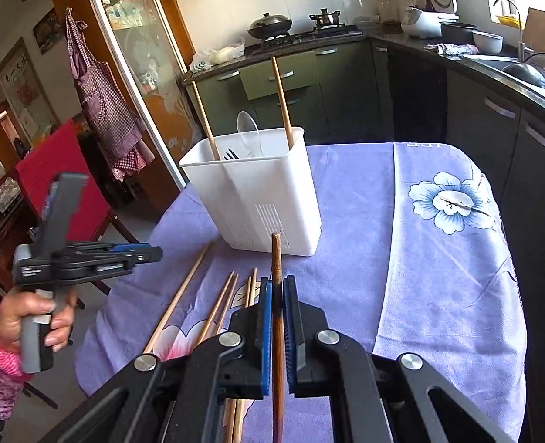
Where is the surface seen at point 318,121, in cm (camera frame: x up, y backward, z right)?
(70.4, -178.8, 32.6)

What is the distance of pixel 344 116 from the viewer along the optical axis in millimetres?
1744

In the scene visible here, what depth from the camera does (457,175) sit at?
37.1 cm

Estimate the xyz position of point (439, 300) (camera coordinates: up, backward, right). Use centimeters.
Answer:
(-8.8, -24.7, 18.5)

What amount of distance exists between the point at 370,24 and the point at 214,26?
1266 millimetres

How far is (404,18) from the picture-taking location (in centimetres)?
101.8

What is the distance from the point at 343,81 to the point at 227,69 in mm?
760

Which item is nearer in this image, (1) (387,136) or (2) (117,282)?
(2) (117,282)

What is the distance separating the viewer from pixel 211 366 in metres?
0.065

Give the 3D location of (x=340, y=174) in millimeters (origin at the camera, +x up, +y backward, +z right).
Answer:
(83, -457, 119)

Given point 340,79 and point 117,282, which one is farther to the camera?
point 340,79

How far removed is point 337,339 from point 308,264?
0.266m

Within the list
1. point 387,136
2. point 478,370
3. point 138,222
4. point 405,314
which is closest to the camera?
point 478,370

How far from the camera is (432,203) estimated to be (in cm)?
34.7

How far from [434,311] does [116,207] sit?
264.6 centimetres

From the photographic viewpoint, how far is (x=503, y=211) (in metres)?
0.619

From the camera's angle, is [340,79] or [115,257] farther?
[340,79]

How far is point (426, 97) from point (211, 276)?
3.766ft

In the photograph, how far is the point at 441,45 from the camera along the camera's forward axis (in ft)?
2.289

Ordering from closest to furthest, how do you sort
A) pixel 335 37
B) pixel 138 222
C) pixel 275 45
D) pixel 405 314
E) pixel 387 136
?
pixel 405 314 → pixel 335 37 → pixel 275 45 → pixel 387 136 → pixel 138 222

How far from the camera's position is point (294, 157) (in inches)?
9.84

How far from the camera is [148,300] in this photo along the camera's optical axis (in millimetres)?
367

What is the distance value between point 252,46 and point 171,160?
1215 mm
